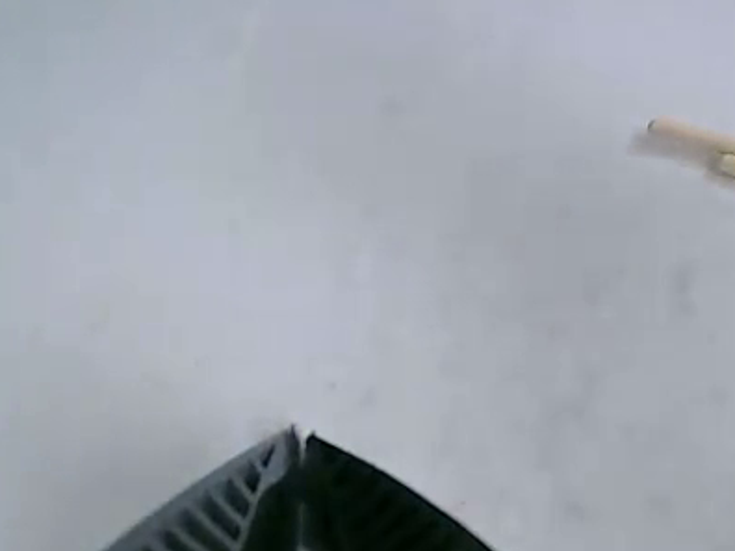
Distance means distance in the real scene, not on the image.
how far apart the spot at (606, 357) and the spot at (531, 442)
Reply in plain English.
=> approx 1in
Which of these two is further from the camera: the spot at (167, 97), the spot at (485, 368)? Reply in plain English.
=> the spot at (167, 97)
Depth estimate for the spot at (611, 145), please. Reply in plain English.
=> The spot at (611, 145) sits about 9in away.
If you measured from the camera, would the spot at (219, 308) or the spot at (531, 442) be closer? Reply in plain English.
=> the spot at (531, 442)
